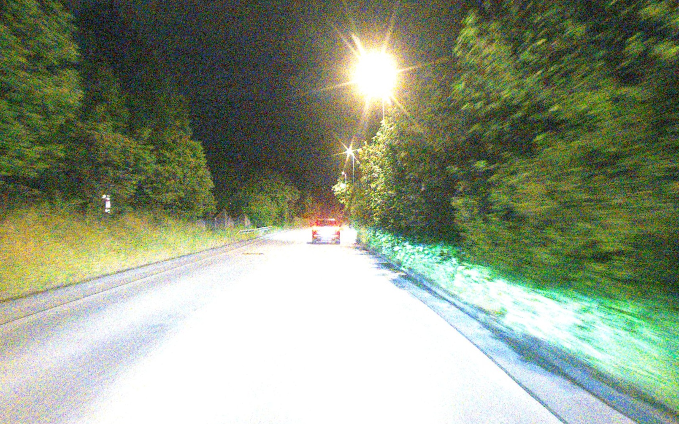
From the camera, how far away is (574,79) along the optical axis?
31.5ft

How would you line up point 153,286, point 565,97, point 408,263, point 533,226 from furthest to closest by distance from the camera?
point 408,263 > point 153,286 > point 565,97 > point 533,226

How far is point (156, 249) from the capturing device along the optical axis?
21795mm

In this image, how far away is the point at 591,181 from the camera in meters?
7.42

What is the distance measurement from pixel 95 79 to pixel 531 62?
54.5 feet

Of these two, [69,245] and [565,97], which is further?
[69,245]

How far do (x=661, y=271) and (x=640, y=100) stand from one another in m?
2.15

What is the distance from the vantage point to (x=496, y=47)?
12.0 m

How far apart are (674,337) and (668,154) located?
176 cm

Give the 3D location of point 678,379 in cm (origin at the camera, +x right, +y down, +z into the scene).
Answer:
(252, 119, 505)

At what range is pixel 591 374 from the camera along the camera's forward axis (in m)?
6.40

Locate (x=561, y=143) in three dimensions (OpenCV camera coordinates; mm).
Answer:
(2684, -786, 8227)

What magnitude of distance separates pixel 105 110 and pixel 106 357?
15.4 m

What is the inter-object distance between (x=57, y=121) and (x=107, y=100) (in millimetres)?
8052

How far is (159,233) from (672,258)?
25.0 metres

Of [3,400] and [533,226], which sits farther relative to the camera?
[533,226]

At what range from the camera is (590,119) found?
848cm

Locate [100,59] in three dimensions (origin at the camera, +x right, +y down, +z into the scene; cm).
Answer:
(-970, -589, 2769)

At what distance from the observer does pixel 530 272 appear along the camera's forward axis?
7372 millimetres

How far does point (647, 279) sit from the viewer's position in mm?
6040

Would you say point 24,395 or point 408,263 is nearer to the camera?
point 24,395

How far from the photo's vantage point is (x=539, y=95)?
966 centimetres

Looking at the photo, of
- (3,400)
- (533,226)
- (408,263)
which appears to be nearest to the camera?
(3,400)
